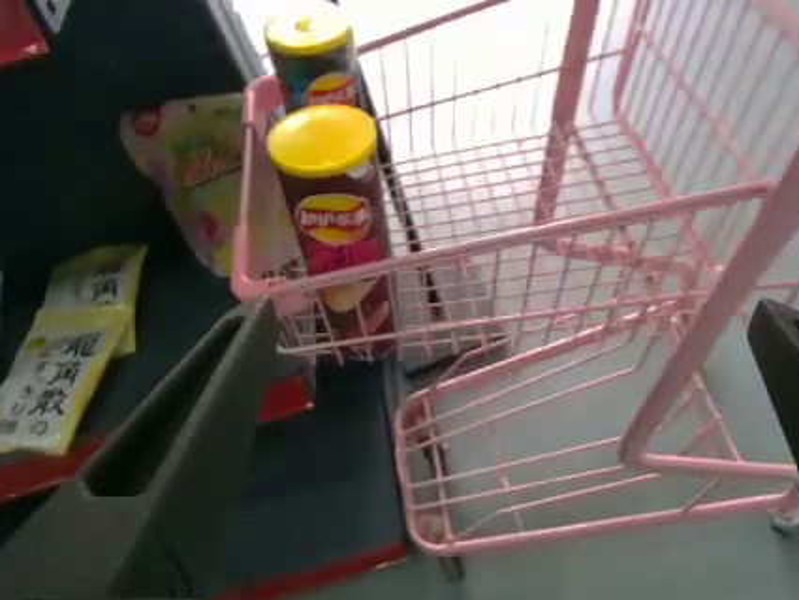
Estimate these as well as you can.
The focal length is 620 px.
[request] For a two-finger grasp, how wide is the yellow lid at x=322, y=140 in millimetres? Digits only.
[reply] 69
